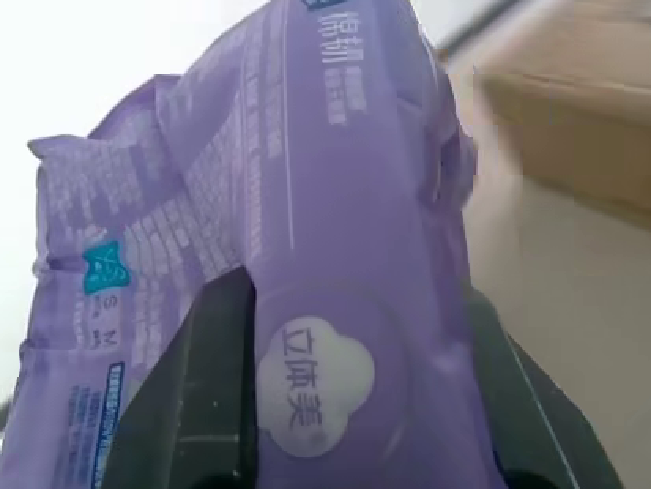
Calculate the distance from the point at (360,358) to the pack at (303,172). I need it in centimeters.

Approx. 2.8 cm.

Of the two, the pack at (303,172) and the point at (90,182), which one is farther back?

The point at (90,182).

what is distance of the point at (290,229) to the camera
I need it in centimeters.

Approx. 7.6 cm.

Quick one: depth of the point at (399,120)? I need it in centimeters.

Approx. 8.5 cm.

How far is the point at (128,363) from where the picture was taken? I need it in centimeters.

Approx. 11.2 cm.

